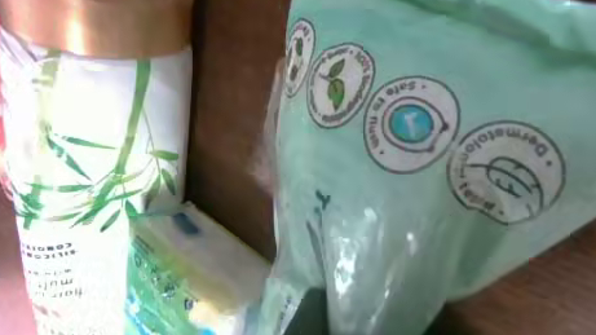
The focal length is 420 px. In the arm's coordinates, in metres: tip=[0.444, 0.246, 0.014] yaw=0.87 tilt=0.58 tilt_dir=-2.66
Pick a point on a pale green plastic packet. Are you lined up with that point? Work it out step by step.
Pale green plastic packet: at (468, 148)
Going straight down, the gripper lands at: (405, 268)
Error right in the picture ≈ 0.023 m
Error up in the picture ≈ 0.040 m
Picture right, in the arm's axes = (cos(yaw), sin(yaw)) = (cos(0.87), sin(0.87)) = (0.645, 0.764)
Picture up, in the arm's axes = (-sin(yaw), cos(yaw)) = (-0.764, 0.645)
Move = error right · picture right + error up · picture up = 0.023 · (0.645, 0.764) + 0.040 · (-0.764, 0.645) = (-0.016, 0.043) m
Target = tip + move = (0.444, 0.246) + (-0.016, 0.043) = (0.428, 0.289) m
Distance to move = √((-0.016)² + 0.043²) = 0.046 m
Lined up (within 0.02 m)? 0.046 ≥ 0.02, so no
